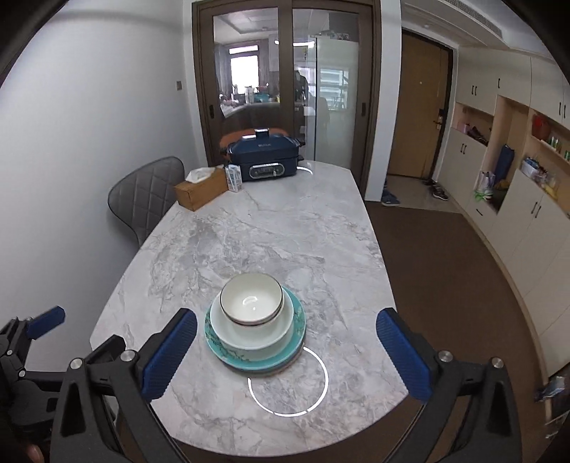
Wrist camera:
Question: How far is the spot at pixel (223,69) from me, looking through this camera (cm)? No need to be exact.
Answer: 141

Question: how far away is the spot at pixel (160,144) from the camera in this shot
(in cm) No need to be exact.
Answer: 125

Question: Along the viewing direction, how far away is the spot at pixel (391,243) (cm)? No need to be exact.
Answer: 173

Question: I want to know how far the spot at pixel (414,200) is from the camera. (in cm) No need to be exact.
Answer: 230

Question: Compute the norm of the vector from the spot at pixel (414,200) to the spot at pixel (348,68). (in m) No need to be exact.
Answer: 1.69

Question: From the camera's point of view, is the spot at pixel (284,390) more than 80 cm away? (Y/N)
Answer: N

